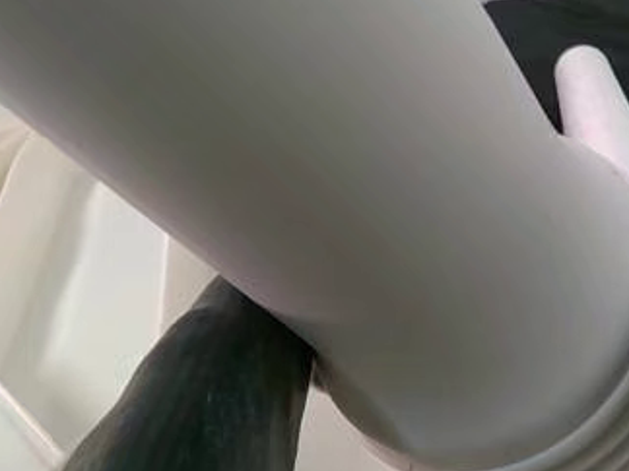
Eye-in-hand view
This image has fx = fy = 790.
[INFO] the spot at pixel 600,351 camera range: 7.9 cm
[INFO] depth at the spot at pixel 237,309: 7.8 cm
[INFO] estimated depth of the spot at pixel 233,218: 6.7 cm
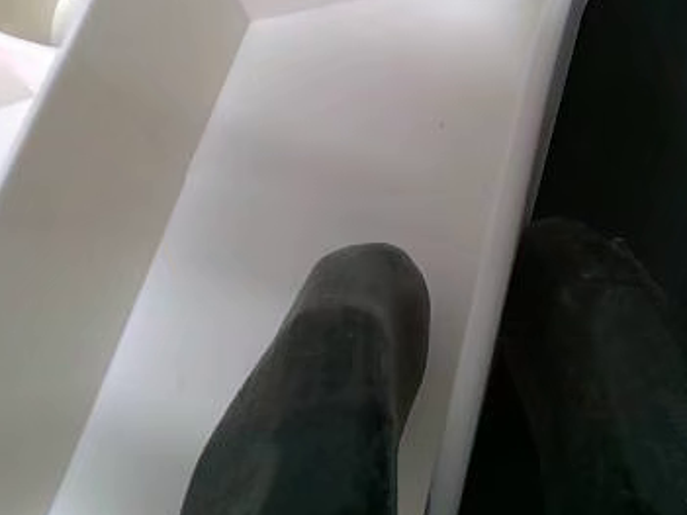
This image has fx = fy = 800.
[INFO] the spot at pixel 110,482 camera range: 12.1 cm
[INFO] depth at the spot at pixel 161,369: 12.7 cm
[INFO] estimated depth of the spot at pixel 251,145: 14.2 cm
